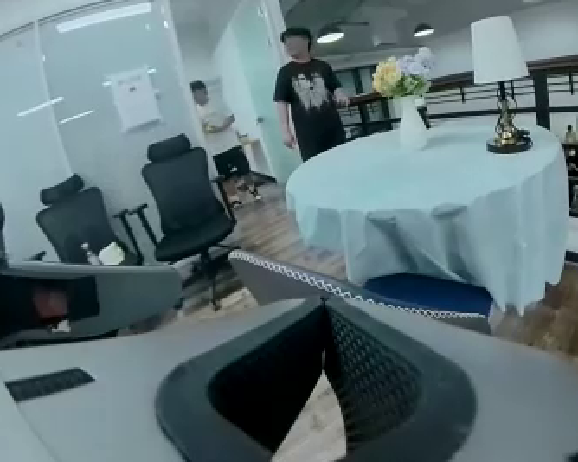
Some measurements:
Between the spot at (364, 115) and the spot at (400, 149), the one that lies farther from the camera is the spot at (364, 115).
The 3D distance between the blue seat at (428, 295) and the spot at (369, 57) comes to 19.9 ft.
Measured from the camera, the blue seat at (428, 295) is 2.1 ft away.
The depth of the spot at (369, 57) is 16.0 ft.
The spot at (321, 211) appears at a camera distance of 2.2 ft.
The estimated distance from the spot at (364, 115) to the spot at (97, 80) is 7.2 ft.
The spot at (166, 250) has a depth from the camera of 5.3 ft.
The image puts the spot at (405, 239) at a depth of 1.8 ft.
